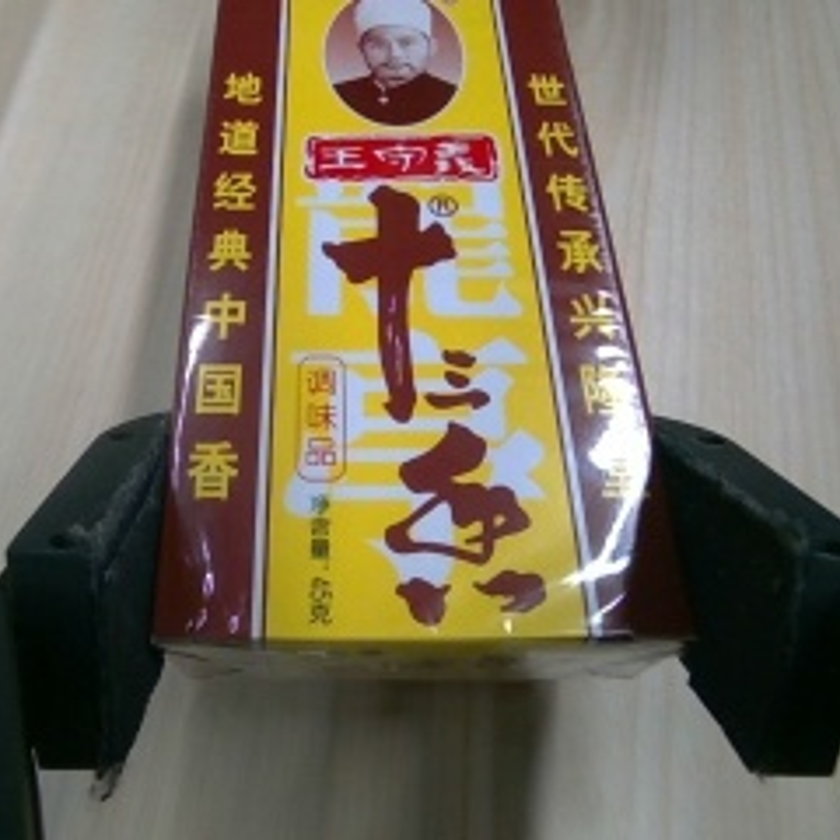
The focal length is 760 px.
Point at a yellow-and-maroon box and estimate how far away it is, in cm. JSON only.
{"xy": [418, 533], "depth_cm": 7.7}
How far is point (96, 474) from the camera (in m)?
0.08
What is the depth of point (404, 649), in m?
0.07
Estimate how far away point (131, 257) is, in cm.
14.4
